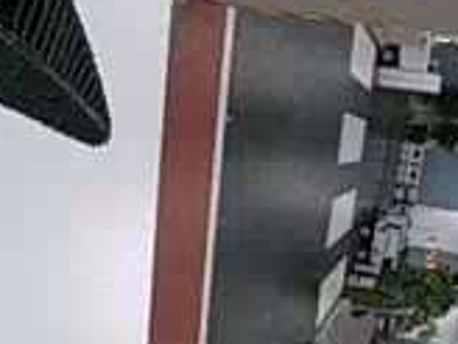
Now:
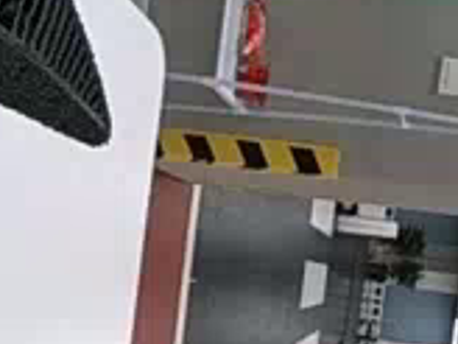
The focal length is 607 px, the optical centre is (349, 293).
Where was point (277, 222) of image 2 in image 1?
[316, 64]
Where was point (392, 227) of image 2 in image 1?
[434, 81]
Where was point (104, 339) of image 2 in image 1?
[136, 36]
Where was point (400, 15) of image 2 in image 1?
out of view
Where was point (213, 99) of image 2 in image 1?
out of view
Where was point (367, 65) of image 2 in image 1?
out of view
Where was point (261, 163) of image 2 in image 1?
out of view
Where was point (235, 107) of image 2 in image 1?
out of view
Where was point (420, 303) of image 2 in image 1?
out of view
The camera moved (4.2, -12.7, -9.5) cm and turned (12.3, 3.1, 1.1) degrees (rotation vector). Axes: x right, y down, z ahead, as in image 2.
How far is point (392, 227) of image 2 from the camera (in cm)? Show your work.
Same point in image 1: (434, 81)
Lens distortion: small
Corrected for the turn = (434, 81) rotated by (-12.3, -3.1, -1.1) degrees = (395, 219)
Parallax in y = 219 − 227 = -8 px, too small to triangulate
Estimated depth ≈ 914.4 cm
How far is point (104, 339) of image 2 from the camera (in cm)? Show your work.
Same point in image 1: (136, 36)
Lens distortion: small
Corrected for the turn = (136, 36) rotated by (-12.3, -3.1, -1.1) degrees = (110, 180)
Parallax in y = 180 − 339 = -159 px
Pixels from centre = 180 − 293 = -113 px
Depth = (focal length × move down − pixels from centre × move ahead) / parallax = (607 × (-12.7) − (-113) × (-9.5)) / (-159) = (-7708.9 − 1073.5) / (-159) = -8782.4 / (-159) = 55.2 cm
